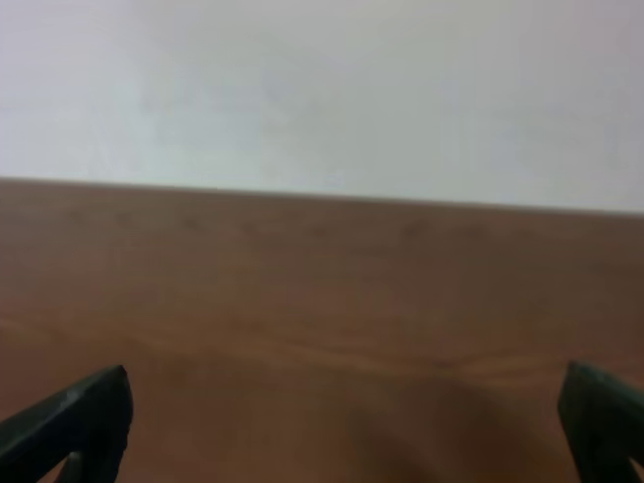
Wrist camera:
Q1. Where along the depth axis is pixel <90, 168>, counting from the camera? Use m. Digits only.
A1. 0.788

Q2. I'd like the distance from the camera to pixel <146, 208>. Use m. Digits only.
A2. 0.701

Q3. If I drew a straight line from pixel <573, 193> to pixel <146, 208>, how long would it be? Use m. Digits only.
A3. 0.660

Q4. Need depth of pixel <32, 118> from the camera. Use m. Digits only.
A4. 0.755

